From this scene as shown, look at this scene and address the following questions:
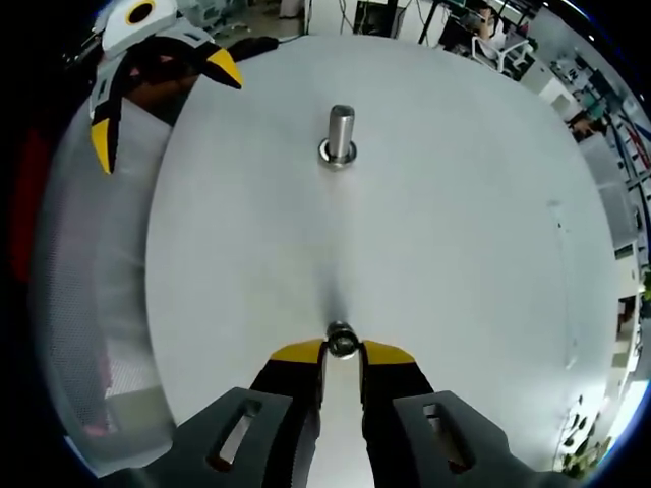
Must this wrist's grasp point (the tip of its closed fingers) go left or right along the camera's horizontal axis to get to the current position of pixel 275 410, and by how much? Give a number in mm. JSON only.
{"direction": "left", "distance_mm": 22}

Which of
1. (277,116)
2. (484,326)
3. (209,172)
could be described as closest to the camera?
(484,326)

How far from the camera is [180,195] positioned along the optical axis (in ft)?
0.61

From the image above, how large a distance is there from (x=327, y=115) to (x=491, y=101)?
0.35 meters

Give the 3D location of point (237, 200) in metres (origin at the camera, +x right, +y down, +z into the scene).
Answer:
(-0.091, -0.045, 0.186)

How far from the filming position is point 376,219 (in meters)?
0.19

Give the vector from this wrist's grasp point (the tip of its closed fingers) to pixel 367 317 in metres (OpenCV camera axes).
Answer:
(0.023, -0.006, 0.040)

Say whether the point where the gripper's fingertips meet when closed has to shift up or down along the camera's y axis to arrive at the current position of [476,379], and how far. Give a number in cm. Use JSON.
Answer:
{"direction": "down", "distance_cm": 7.1}

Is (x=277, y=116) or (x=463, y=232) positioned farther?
(x=277, y=116)

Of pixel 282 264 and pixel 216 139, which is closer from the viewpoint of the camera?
pixel 282 264

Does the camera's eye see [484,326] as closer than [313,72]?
Yes

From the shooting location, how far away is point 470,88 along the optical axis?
26.2 cm

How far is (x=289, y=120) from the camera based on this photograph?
0.21 metres

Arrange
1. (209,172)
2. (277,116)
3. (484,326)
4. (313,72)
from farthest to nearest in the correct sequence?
(313,72) → (277,116) → (209,172) → (484,326)

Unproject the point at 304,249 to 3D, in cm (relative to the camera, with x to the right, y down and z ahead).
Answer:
(-2.4, 0.1, 17.7)

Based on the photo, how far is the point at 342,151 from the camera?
0.572 feet

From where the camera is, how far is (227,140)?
0.20m

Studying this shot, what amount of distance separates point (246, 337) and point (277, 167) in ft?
0.52

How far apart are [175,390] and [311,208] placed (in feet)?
0.77

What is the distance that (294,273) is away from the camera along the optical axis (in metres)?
0.17

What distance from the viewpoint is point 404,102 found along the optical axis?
0.23 metres

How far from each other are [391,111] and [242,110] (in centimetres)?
18.7

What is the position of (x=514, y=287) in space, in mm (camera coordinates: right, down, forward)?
(202, 44, 177)

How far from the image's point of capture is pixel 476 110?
0.800 ft

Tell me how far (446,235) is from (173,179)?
30.1 centimetres

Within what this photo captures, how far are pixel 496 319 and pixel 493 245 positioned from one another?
7.9cm

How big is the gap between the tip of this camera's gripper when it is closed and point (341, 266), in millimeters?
68
